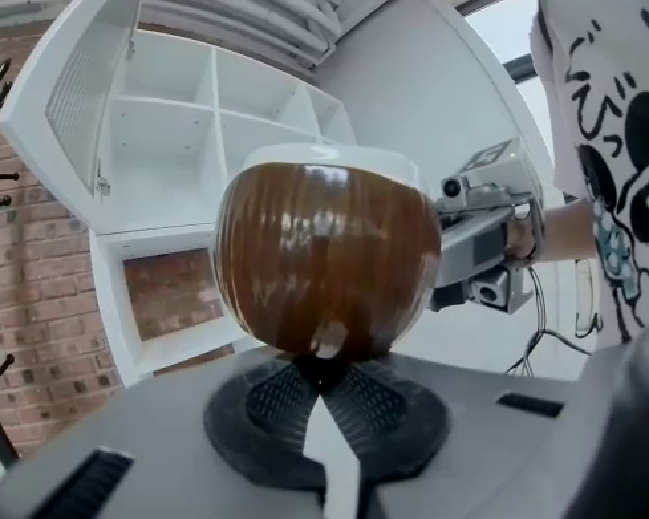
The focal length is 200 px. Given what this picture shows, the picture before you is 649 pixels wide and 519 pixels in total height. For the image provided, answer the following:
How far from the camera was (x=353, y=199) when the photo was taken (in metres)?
0.069

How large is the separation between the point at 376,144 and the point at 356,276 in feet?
4.373

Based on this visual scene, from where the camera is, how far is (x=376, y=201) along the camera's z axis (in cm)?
7.0

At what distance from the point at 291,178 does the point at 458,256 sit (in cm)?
10.7

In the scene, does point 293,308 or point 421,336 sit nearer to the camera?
point 293,308

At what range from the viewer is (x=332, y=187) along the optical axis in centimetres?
6.9

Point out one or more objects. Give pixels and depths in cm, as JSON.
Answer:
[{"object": "cup", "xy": [327, 252], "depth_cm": 7.0}]

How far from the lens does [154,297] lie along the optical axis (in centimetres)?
51.2

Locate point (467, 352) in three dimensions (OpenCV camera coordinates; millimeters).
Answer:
(708, 474, 846)

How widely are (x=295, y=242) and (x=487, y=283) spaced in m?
0.179

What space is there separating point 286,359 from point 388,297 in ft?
0.171

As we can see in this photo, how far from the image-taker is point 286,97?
2.486ft

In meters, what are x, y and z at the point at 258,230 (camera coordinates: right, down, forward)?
(-0.025, -0.011, 0.073)

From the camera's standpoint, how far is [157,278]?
52.4 cm

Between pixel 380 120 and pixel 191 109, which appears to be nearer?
pixel 191 109

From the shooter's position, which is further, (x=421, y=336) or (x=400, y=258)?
(x=421, y=336)

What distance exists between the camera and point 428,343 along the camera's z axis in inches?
36.87

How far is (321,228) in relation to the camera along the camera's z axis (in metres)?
0.069
